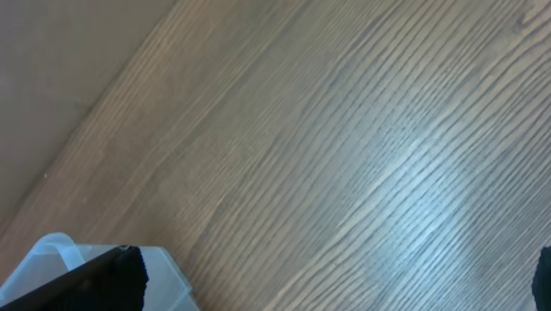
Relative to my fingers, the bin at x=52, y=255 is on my left.
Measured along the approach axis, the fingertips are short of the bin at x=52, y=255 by 21.7 centimeters.
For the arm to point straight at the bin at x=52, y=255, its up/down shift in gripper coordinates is 19.9 centimeters down.
